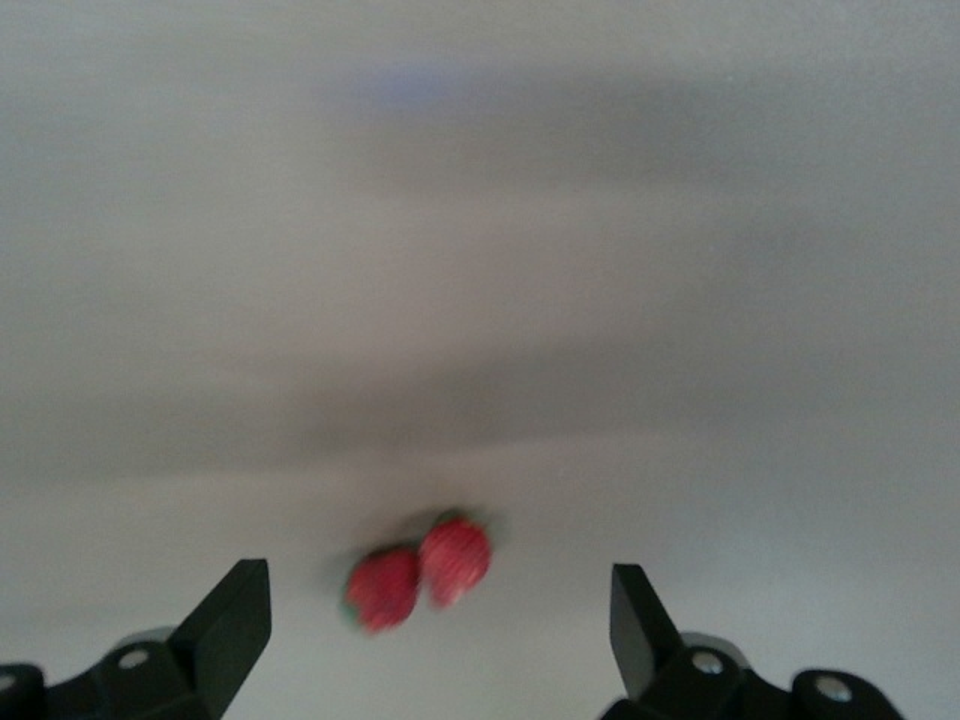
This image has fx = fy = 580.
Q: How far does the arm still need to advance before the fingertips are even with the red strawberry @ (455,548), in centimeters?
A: Still 7.0 cm.
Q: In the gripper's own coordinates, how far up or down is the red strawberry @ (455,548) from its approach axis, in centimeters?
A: The gripper should go 2.4 cm down.
